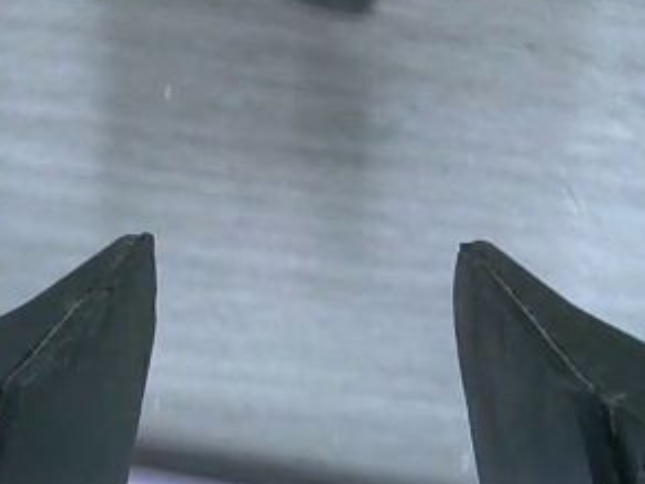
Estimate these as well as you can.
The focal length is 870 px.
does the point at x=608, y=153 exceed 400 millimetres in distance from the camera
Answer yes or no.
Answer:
no
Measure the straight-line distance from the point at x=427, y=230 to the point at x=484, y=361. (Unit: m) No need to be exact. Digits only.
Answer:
0.08
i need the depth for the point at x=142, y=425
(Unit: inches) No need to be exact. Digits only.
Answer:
9
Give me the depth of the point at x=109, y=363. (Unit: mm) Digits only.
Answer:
120
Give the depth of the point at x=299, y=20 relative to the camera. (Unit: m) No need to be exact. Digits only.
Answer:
0.19
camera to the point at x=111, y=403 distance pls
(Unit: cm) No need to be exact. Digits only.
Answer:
12
